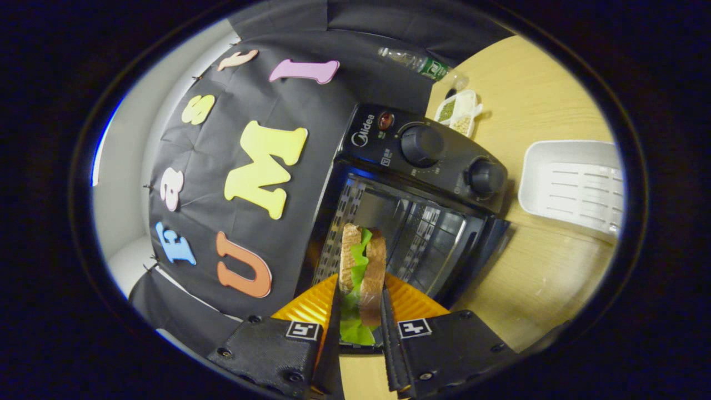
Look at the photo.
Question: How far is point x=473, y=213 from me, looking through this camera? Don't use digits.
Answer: fifteen centimetres

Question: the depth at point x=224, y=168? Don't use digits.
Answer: fifty-nine centimetres

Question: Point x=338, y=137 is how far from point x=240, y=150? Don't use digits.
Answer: forty-one centimetres

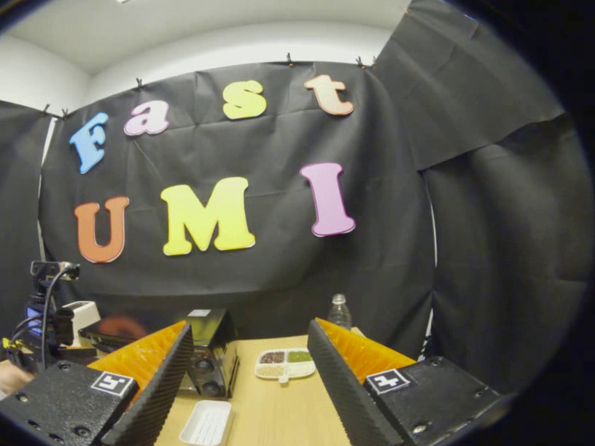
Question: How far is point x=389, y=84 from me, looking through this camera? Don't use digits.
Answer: ninety-three centimetres

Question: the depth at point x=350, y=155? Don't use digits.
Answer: ninety centimetres

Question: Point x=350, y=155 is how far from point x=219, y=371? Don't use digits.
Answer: ninety-one centimetres

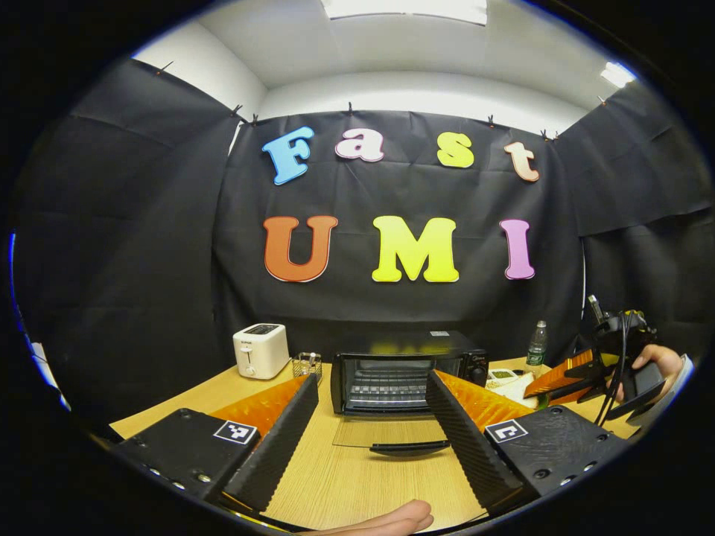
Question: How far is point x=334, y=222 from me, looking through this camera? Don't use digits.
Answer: ninety-five centimetres

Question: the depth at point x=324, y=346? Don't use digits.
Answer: eighty-seven centimetres

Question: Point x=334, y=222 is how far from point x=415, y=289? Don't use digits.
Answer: forty-four centimetres

